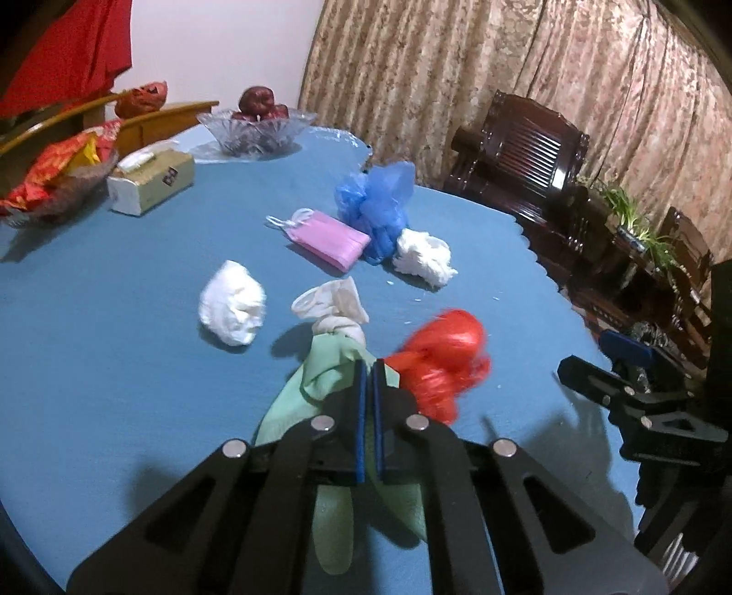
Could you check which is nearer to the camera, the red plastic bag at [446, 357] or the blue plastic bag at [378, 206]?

The red plastic bag

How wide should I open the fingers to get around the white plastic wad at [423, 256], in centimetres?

Around 6.6cm

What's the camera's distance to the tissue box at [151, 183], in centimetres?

Around 26.0cm

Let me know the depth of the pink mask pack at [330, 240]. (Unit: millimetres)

Around 254mm

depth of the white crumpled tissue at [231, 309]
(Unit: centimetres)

Around 15.8cm

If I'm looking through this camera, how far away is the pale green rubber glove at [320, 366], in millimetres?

Around 139mm

